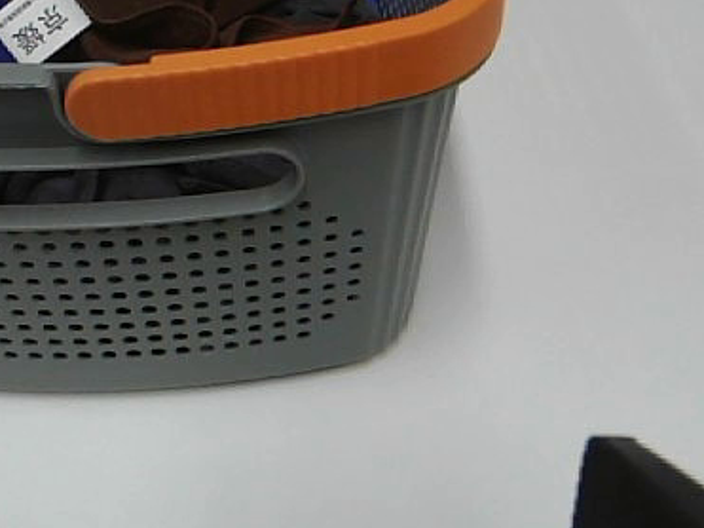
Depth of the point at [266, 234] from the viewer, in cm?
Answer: Roughly 33.7 cm from the viewpoint.
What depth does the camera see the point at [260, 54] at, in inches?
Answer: Roughly 10.6 in from the viewpoint.
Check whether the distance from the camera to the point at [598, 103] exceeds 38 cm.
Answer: yes
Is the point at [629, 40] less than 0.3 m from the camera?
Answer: no
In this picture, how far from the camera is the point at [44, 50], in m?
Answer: 0.376 m from the camera.
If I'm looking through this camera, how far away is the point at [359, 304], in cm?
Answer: 38.8 cm.
